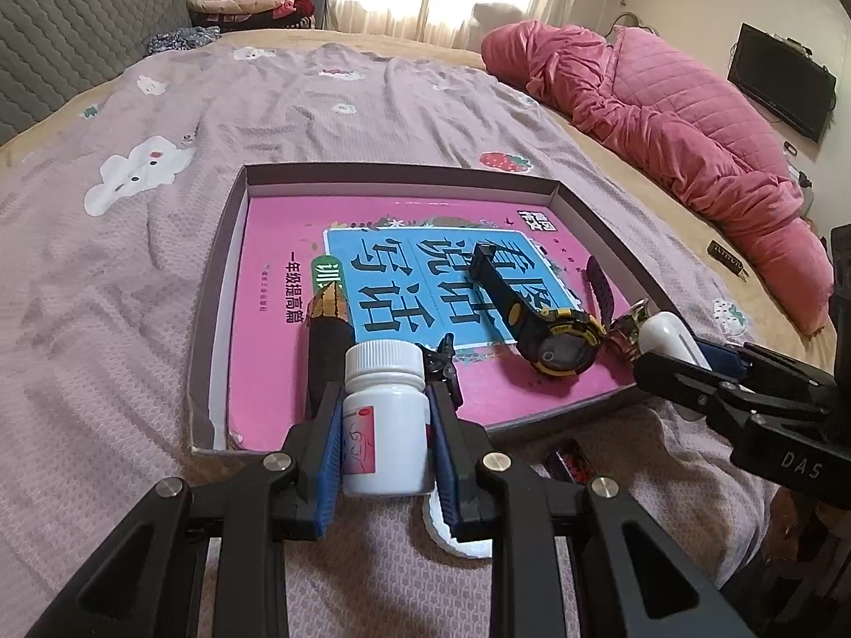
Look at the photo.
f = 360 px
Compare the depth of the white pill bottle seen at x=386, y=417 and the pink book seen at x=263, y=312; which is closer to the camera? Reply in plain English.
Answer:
Between the pink book seen at x=263, y=312 and the white pill bottle seen at x=386, y=417, the nearer to the camera turns out to be the white pill bottle.
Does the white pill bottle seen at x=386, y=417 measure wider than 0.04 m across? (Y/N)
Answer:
N
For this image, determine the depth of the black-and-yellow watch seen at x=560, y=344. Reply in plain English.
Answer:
The camera's distance to the black-and-yellow watch seen at x=560, y=344 comes out to 0.170 m.
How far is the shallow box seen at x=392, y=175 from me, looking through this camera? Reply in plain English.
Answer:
Measured from the camera, the shallow box seen at x=392, y=175 is 0.291 m away.
